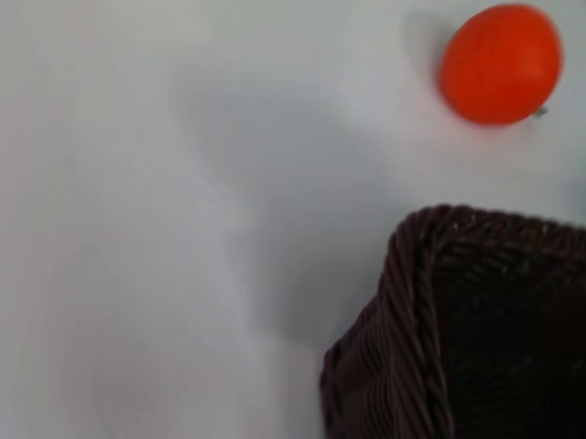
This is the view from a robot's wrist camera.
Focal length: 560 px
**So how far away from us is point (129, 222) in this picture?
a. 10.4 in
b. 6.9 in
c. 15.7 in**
a

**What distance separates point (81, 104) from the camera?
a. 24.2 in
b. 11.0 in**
b

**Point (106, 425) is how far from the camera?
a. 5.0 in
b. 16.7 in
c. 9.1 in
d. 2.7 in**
c

